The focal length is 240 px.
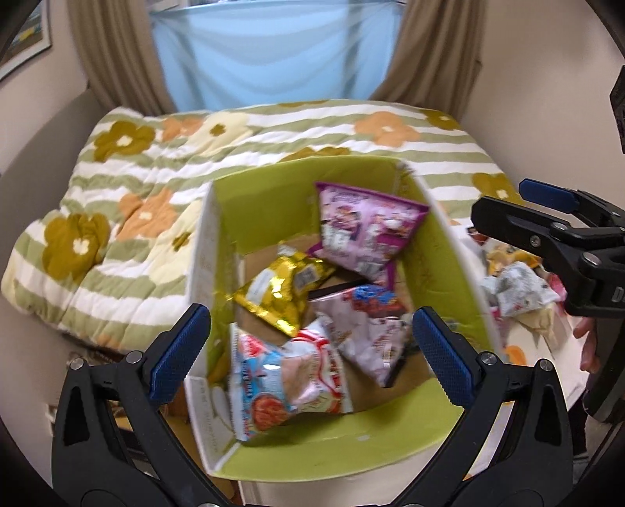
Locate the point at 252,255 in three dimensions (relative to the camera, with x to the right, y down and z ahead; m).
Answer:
(-0.084, 0.023, 0.336)

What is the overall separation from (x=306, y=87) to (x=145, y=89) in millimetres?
911

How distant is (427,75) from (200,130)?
119.9 cm

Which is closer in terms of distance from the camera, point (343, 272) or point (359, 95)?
point (343, 272)

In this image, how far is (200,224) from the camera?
0.22m

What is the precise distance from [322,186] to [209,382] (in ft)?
0.84

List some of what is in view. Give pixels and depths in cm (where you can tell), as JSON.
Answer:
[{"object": "bare cardboard floor", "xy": [363, 390], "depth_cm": 23.2}, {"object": "crumpled grey-white pack", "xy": [520, 289]}, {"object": "floral quilt", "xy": [117, 203], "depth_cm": 58.1}]

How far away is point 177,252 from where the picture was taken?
56.1 centimetres

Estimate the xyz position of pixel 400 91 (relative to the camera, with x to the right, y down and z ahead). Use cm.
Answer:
(49.9, -83.1, 110.0)

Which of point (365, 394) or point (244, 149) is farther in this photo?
point (244, 149)

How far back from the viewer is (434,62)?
0.92 m

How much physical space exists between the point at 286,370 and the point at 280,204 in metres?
0.20

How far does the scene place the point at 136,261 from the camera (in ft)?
1.75

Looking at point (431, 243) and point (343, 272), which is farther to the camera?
point (343, 272)

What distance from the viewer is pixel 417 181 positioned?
267 millimetres

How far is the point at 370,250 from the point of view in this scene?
267mm

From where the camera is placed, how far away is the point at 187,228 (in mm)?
604

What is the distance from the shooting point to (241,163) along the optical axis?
0.76m
